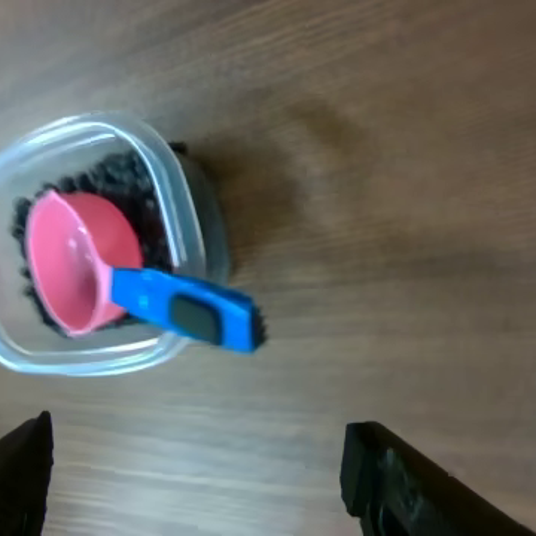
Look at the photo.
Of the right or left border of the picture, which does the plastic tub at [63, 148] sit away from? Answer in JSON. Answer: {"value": "right"}
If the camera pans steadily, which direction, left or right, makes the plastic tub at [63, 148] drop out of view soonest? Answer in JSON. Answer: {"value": "right"}
